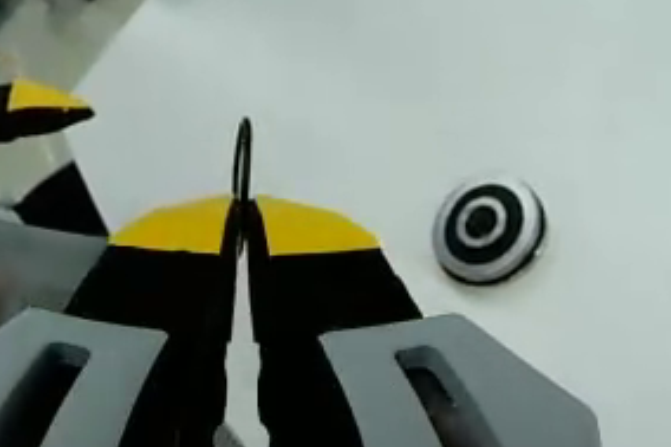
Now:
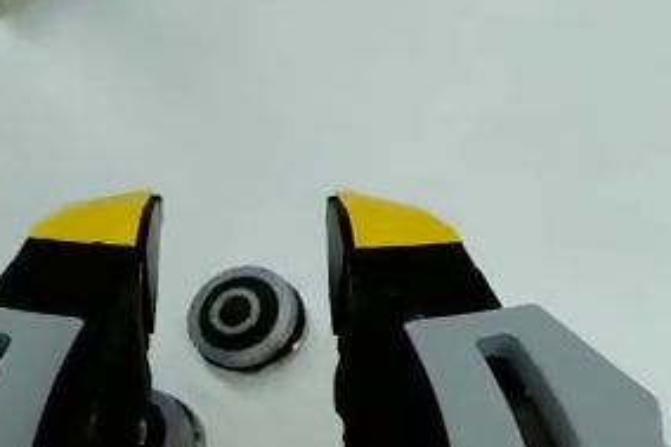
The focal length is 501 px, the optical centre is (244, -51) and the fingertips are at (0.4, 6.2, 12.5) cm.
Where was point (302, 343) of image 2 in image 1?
[544, 247]
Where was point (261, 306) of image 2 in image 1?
[506, 214]
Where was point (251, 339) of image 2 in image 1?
[498, 250]
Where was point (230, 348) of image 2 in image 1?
[477, 262]
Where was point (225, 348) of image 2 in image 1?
[473, 262]
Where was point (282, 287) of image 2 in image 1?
[525, 192]
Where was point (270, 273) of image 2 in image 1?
[511, 179]
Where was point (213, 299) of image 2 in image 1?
[459, 210]
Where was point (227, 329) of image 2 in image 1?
[475, 242]
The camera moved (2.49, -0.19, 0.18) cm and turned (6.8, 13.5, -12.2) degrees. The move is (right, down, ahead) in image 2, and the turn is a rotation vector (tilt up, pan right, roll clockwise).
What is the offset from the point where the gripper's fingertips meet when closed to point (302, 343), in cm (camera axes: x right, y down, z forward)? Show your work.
In image 1: (544, 247)
Lens distortion: too large to triangulate
Depth ≈ 13.9 cm
Right of the camera ≈ 2.1 cm
Down from the camera ≈ 14.2 cm
From the fingertips = (right, down, depth) - fingertips = (2.1, 14.2, 13.9) - (0.4, 6.2, 12.5) = (1.7, 8.0, 1.4) cm
Between the fingers? no
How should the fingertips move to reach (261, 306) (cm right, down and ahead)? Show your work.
In image 1: (506, 214)
Lens distortion: too large to triangulate
Depth ≈ 14.1 cm
Right of the camera ≈ 0.6 cm
Down from the camera ≈ 12.3 cm
From the fingertips = (right, down, depth) - fingertips = (0.6, 12.3, 14.1) - (0.4, 6.2, 12.5) = (0.2, 6.1, 1.6) cm
Between the fingers? no
